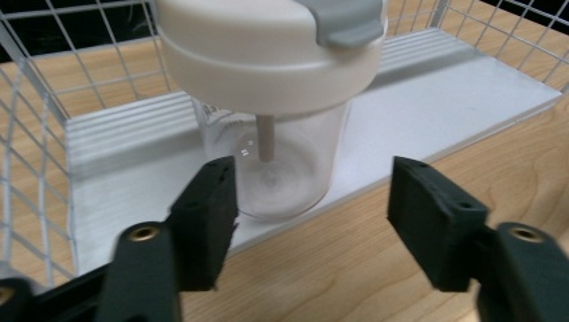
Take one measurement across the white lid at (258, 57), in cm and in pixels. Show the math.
Physical span ≈ 7.1 cm
Endpoints: (167, 57), (379, 57)
Apparent span = 379 - 167 = 212 px
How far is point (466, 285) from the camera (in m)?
0.07
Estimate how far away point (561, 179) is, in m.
0.21
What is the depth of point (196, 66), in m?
0.09
